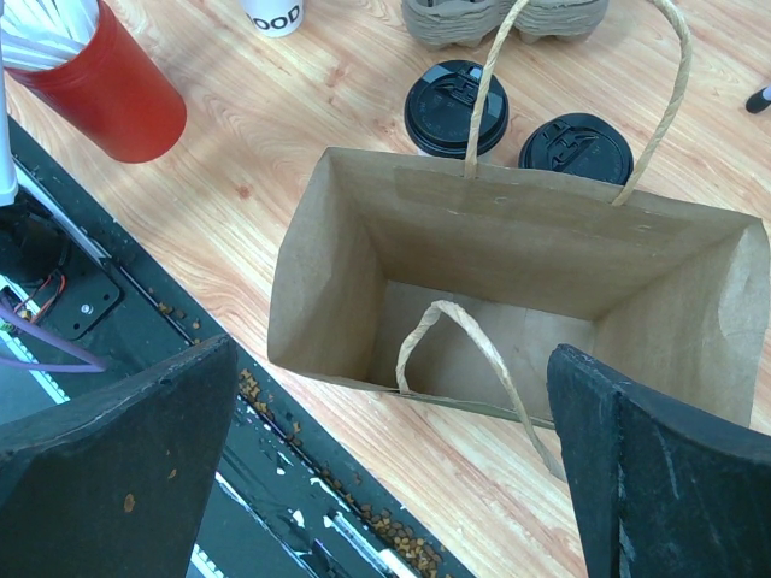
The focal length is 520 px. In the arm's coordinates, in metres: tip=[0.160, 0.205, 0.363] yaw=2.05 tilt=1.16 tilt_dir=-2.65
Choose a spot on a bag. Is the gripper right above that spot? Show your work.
Bag: pixel (610, 270)
Going straight down, the gripper lands at: (426, 410)
Gap right in the picture ~ 0.128 m
Gap up in the picture ~ 0.081 m
Picture right, in the arm's axes = (cos(yaw), sin(yaw)) = (cos(2.05), sin(2.05)) = (-0.461, 0.887)
Picture up, in the arm's axes = (-sin(yaw), cos(yaw)) = (-0.887, -0.461)
Move = gap right * picture right + gap up * picture up = 0.128 * (-0.461, 0.887) + 0.081 * (-0.887, -0.461) = (-0.131, 0.076) m
Goal = tip + move = (0.160, 0.205) + (-0.131, 0.076) = (0.029, 0.281) m
Length of the move = sqrt((-0.131)**2 + 0.076**2) = 0.151 m
Lined up (within 0.02 m)? 0.151 >= 0.02, so no
